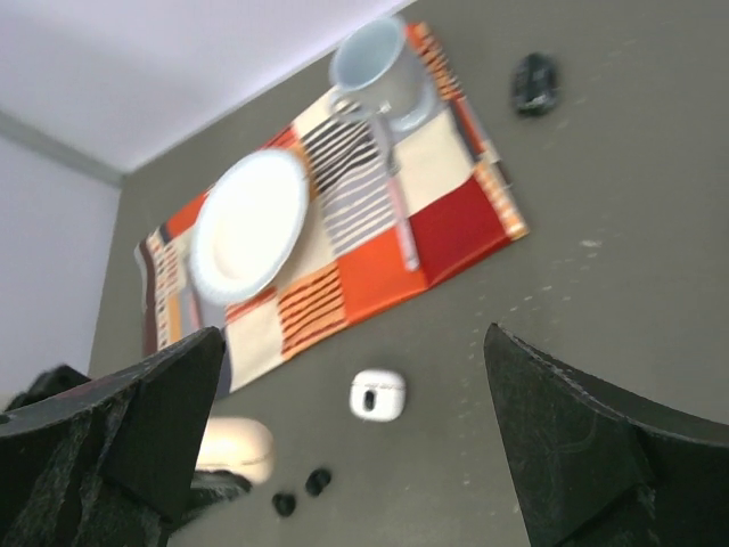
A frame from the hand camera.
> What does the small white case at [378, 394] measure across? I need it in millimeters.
54 mm
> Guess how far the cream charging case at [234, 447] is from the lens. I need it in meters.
0.234 m
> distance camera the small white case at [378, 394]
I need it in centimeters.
40.5 cm
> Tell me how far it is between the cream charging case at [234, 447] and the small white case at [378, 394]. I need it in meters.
0.190 m
